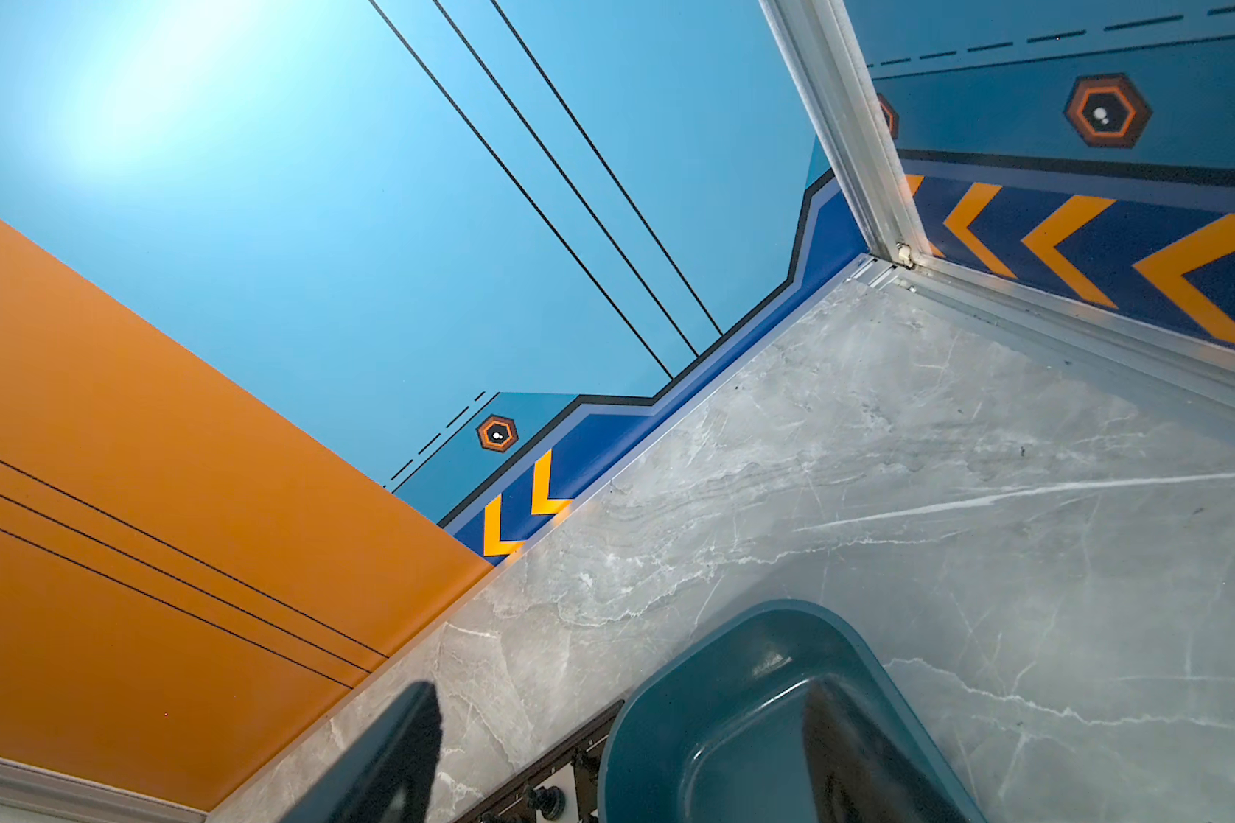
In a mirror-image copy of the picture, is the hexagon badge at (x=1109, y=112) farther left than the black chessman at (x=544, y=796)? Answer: yes
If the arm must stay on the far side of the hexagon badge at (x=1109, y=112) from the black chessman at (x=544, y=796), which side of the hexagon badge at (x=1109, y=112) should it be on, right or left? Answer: right
